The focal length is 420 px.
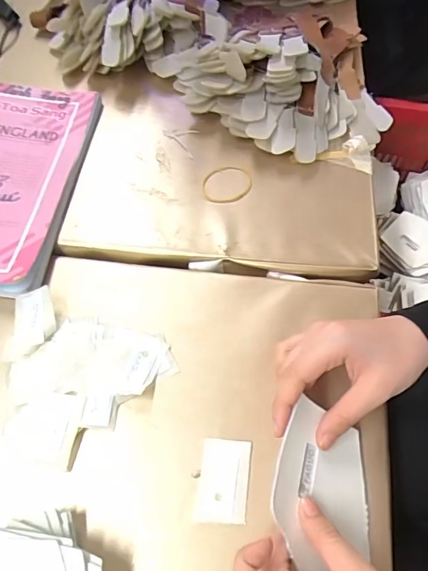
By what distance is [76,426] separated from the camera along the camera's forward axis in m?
0.323

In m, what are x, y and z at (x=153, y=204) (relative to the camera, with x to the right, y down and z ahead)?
(-0.061, -0.080, 0.422)

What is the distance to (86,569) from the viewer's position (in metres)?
0.262

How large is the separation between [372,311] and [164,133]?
0.285 metres

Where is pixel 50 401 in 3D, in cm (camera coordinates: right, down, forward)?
(-12.7, 8.9, 32.9)

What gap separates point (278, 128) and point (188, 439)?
0.306 meters

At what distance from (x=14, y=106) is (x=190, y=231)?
24.9 centimetres

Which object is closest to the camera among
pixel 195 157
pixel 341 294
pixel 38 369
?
pixel 38 369

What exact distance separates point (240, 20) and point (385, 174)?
15.91 inches

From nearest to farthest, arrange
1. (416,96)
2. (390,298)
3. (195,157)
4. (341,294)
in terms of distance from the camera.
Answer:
1. (341,294)
2. (195,157)
3. (390,298)
4. (416,96)

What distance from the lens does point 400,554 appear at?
14.09 inches

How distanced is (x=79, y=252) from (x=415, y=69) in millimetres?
771

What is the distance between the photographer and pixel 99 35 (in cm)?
46.7

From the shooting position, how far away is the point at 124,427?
0.332 m

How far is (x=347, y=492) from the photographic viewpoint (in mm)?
293

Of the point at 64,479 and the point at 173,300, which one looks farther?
the point at 173,300

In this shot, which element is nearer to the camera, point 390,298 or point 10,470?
point 10,470

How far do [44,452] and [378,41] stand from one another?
34.19 inches

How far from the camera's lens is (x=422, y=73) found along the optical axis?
830 mm

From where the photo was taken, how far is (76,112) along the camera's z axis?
1.524 ft

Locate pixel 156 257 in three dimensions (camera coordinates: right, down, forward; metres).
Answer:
(-0.054, -0.027, 0.401)

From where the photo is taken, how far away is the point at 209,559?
29.2 cm

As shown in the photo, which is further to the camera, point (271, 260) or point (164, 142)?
point (164, 142)
